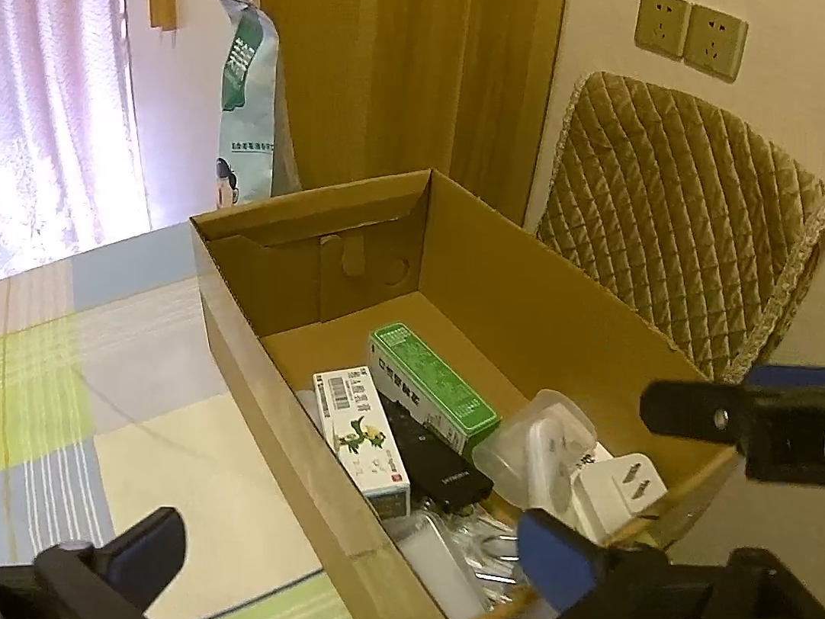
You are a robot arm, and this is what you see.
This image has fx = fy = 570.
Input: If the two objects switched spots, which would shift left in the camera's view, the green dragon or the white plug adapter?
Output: The white plug adapter.
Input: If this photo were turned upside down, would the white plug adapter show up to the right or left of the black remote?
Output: Left.
